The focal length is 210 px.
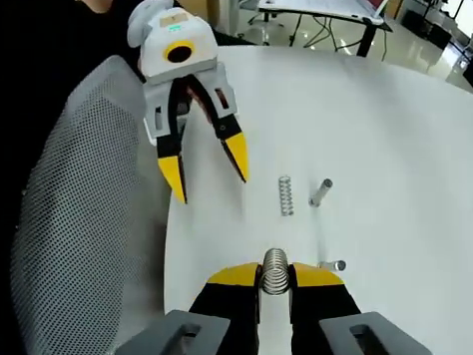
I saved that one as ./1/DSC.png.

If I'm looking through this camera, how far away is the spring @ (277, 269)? 11.0 cm or so.
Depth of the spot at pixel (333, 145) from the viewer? 30.8 cm, roughly.
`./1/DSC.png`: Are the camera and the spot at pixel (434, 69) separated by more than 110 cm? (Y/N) Y
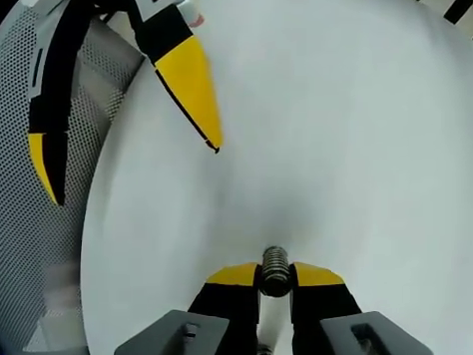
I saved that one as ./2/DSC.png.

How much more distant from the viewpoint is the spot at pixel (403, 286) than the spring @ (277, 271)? The gap is 2.1 cm.
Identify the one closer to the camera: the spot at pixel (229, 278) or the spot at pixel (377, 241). It's the spot at pixel (229, 278).
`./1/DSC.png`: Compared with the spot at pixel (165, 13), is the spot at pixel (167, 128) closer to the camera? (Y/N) N
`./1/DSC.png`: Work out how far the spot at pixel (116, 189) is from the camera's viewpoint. Depth: 23.0 cm.
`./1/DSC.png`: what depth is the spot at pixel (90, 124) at 19.9 cm from the camera.
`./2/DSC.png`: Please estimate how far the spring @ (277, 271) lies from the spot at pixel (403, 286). My estimate is 12.7 cm.
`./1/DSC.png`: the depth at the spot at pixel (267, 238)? Close to 25.1 cm.
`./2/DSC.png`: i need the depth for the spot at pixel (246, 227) Somewhere near 14.7 cm.
